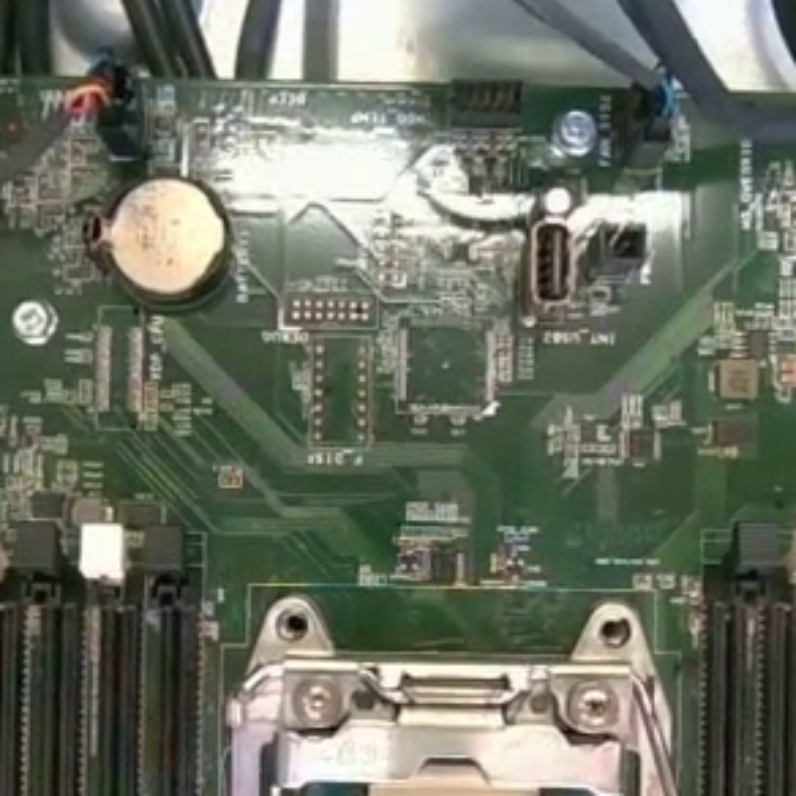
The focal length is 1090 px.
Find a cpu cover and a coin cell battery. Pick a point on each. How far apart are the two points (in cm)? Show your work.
Cpu cover: pixel (437, 710), depth ~ 18.2 cm
Coin cell battery: pixel (170, 238), depth ~ 18.4 cm
Difference across the image ~ 9.2 cm
Depth difference = 18.4 - 18.2 = 0.2 cm
Total distance = sqrt(difference across the image**2 + depth difference**2) = sqrt(9.2**2 + 0.2**2) = 9.2 cm
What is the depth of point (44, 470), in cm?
18.8
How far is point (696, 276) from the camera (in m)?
0.191
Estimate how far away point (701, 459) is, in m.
0.190
